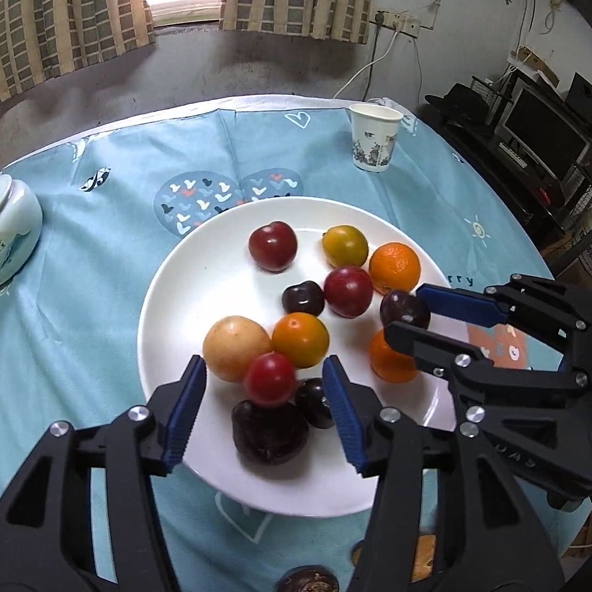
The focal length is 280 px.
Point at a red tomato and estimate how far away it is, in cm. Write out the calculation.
Pixel: (269, 383)
Endpoints: (244, 385), (295, 375)
Size in pixels = sqrt((295 - 244)**2 + (385 - 375)**2) = 52 px
Real size ~ 3.0 cm
Depth = focal length * real size / size in pixels = 280 * 3.0 / 52 = 16.2 cm
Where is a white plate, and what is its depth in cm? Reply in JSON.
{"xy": [208, 278], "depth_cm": 22.2}
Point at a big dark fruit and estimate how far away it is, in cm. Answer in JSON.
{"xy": [269, 436], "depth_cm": 14.8}
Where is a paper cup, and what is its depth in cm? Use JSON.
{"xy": [375, 124], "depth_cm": 27.6}
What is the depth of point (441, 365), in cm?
10.2
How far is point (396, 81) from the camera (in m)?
0.801
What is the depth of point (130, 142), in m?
0.341
